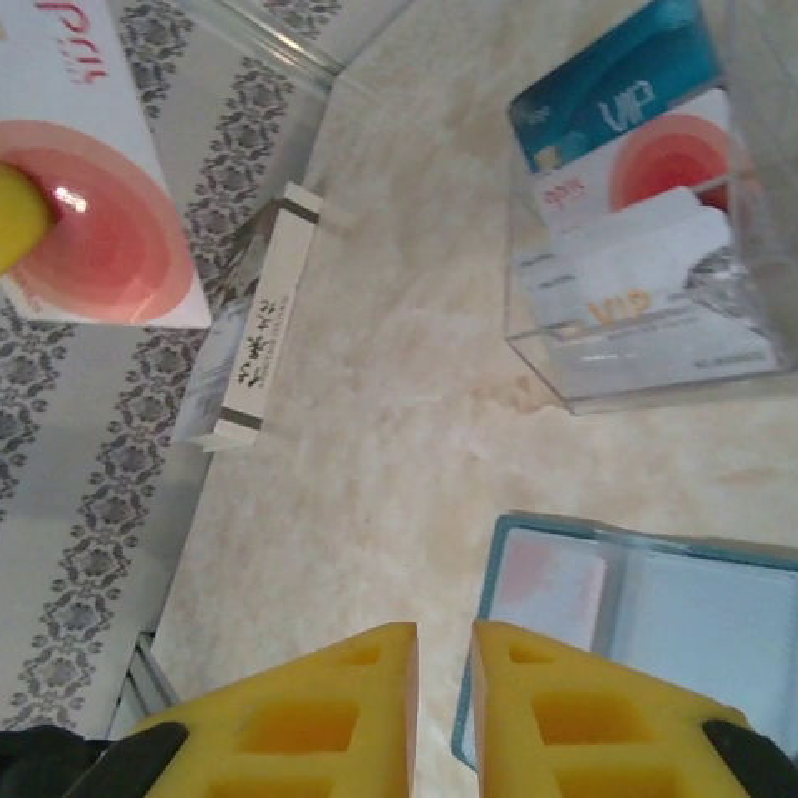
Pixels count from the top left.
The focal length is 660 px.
Relative to the end effector, the red-and-white credit card at (95,167) falls on the left.
For the fingers to point right at the red-and-white credit card at (95,167), the wrist-cam view says move up.
